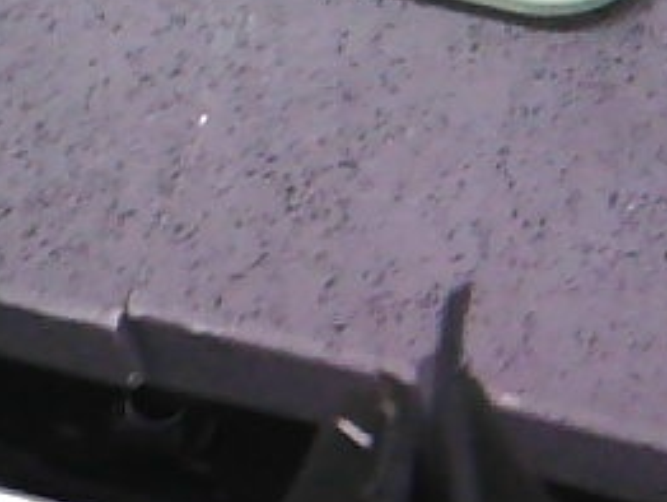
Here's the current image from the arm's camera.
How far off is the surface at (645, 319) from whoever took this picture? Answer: 30.5 cm
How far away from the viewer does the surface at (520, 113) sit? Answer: 33.5 cm
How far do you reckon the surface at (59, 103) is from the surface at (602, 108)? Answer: 14.7 cm
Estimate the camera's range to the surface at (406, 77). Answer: 34.1 cm
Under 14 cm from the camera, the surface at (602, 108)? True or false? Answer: false
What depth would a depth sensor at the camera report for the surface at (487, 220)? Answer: 31.9 cm
